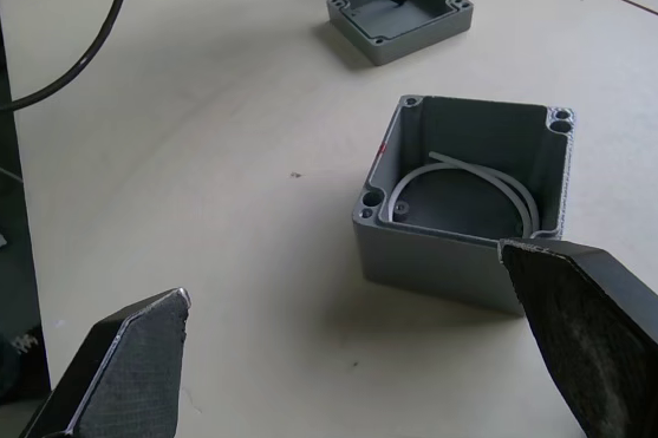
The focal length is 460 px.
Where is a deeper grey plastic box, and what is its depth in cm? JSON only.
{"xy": [438, 253], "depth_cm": 17.3}
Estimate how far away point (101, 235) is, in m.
0.253
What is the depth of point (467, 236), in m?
0.162
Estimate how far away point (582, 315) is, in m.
0.075
